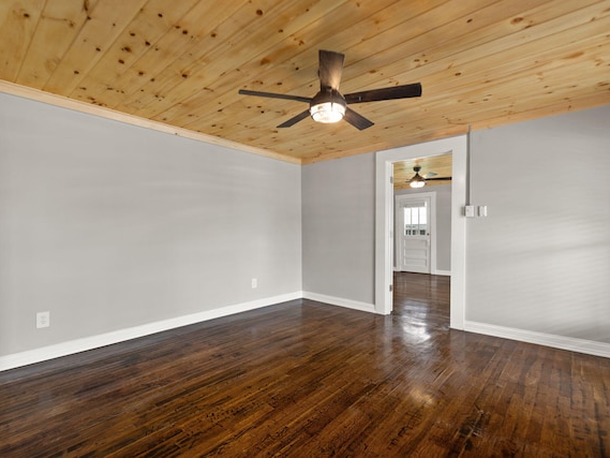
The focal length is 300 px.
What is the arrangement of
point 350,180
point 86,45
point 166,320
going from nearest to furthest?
point 86,45 → point 166,320 → point 350,180

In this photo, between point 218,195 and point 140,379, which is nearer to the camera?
point 140,379

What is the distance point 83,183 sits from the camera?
2.89 m

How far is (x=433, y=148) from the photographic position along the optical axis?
3.73m

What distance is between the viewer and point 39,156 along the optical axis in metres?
2.67

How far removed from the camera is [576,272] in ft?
9.54

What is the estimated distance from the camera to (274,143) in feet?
13.8

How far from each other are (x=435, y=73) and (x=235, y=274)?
3328mm

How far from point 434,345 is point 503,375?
0.69 meters

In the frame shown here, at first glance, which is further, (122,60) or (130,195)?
(130,195)

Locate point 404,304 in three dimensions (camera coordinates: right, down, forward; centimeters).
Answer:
(160, 120, 479)

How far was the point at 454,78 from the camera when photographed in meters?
2.39

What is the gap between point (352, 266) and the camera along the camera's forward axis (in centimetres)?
456

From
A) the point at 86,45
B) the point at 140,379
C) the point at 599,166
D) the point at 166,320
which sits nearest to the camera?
the point at 86,45

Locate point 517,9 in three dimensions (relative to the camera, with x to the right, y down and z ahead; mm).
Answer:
(1160, -1202, 1633)

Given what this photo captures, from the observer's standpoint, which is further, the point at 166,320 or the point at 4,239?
the point at 166,320

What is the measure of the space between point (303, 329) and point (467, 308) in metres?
1.95

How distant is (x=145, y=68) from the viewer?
226cm

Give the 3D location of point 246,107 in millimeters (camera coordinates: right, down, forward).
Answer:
(-588, -1208, 2961)

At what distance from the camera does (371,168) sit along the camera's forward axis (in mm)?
4357

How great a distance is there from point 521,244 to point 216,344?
3.40 meters

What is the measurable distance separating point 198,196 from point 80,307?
5.59ft

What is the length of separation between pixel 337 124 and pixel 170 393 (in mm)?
3004
